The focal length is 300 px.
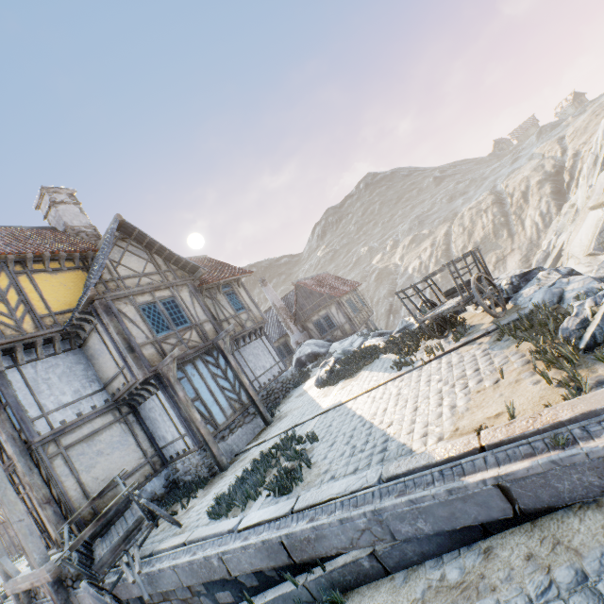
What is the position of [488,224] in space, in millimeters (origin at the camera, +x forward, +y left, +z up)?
(46688, -28815, 12037)

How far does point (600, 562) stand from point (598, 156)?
39.5m

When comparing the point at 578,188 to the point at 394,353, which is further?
the point at 578,188

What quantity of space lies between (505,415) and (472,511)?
133 cm

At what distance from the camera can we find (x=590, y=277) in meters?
5.72

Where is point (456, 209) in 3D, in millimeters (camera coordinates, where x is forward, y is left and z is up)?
(64062, -32732, 19519)

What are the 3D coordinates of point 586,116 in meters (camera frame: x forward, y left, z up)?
(46.44, -43.75, 28.52)

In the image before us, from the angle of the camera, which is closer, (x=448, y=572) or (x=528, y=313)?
(x=448, y=572)

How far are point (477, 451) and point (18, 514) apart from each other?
1114 cm

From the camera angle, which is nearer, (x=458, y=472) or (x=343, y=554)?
(x=458, y=472)

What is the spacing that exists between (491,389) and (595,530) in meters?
2.26

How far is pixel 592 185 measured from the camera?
28562 millimetres

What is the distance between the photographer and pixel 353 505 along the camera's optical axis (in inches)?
162

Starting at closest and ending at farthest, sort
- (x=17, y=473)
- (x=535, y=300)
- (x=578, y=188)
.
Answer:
(x=535, y=300), (x=17, y=473), (x=578, y=188)

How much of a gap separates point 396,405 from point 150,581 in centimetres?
612

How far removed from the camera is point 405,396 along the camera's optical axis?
6.44 metres

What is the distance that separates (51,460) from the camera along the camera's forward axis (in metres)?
8.84

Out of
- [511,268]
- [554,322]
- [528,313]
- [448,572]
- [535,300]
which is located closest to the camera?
[448,572]

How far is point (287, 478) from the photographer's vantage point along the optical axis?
607 centimetres

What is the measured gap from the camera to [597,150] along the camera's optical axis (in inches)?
1118

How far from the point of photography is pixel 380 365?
9.97 metres

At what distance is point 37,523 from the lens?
9.56 m

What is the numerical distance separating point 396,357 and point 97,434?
33.4 feet
